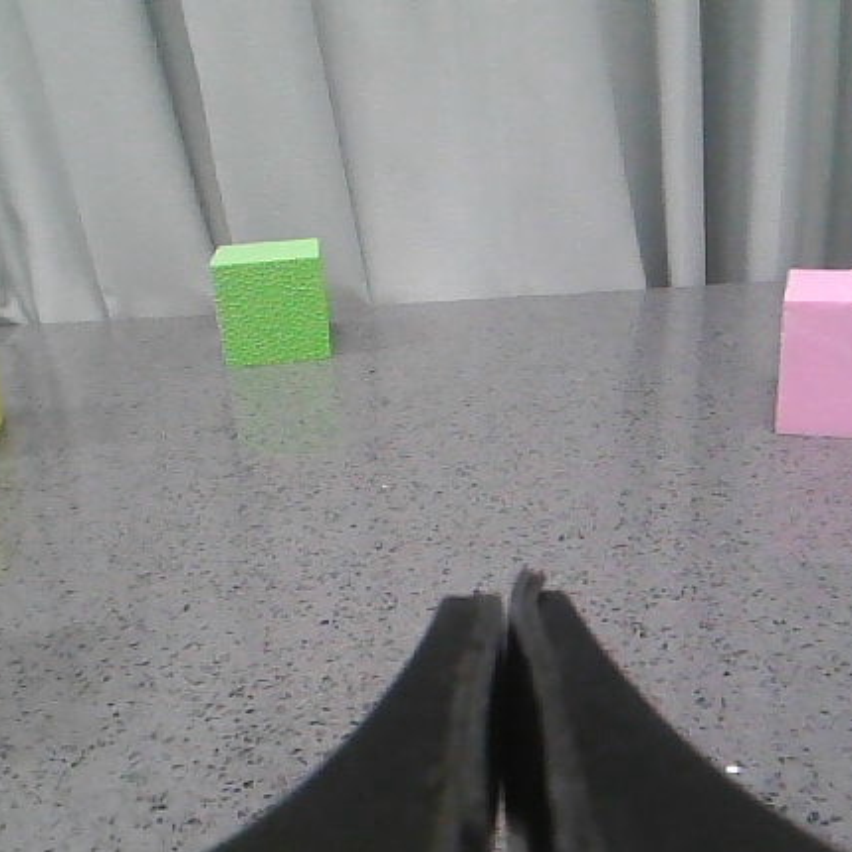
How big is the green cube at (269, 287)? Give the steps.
Physical span ≈ 7.4 cm
Opposite edges: (265, 241), (277, 364)
Span in pixels = √((277 - 265)² + (364 - 241)²) = 124 px
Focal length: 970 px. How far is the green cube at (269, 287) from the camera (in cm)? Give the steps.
Distance = focal length · physical span / span in pixels = 970 · 7.4 / 124 = 57.9 cm
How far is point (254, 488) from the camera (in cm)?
40.1
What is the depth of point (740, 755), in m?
0.24
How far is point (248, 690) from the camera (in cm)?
27.2
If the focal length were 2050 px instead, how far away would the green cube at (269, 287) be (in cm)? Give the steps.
Distance = focal length · physical span / span in pixels = 2050 · 7.4 / 124 = 122.3 cm
